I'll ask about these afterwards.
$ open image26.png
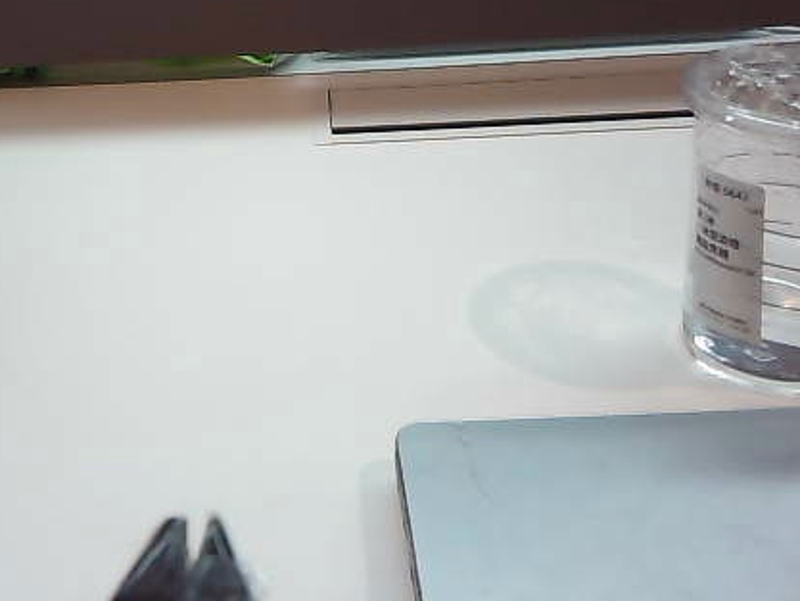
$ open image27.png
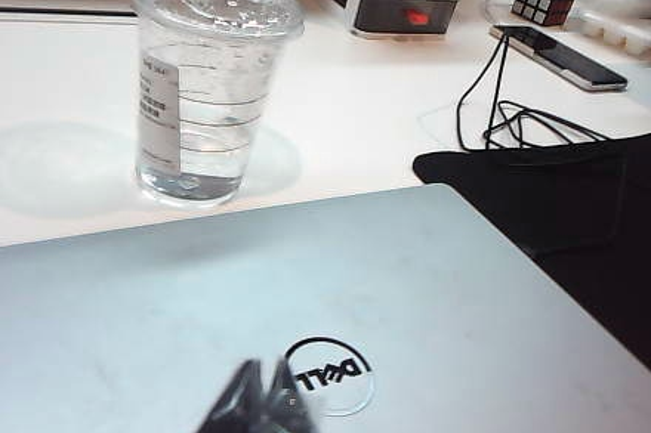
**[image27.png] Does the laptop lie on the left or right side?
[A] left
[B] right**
A

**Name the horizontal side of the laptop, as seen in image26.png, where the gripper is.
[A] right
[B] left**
B

